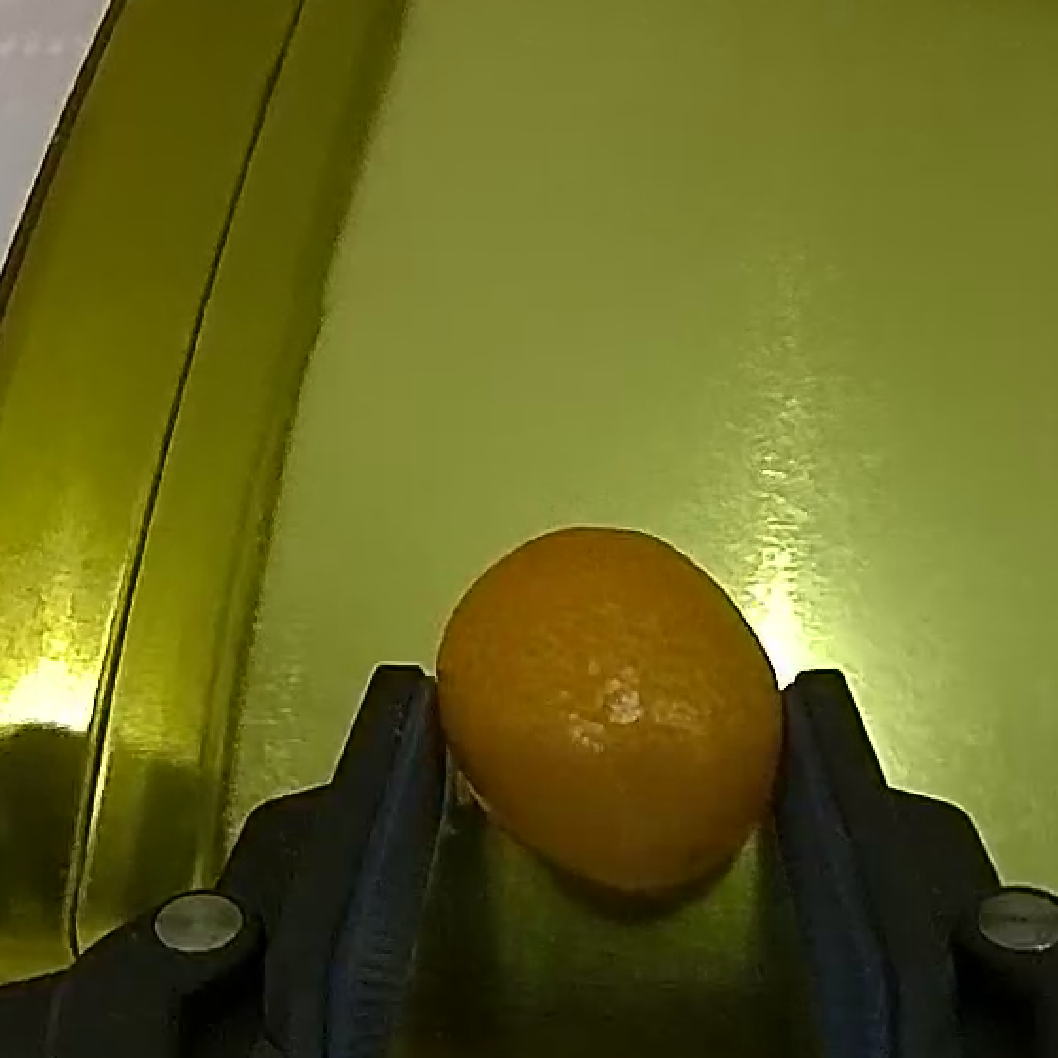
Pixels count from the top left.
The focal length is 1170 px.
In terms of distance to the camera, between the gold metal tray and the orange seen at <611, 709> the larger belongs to the gold metal tray.
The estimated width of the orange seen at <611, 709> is 1.4 inches.
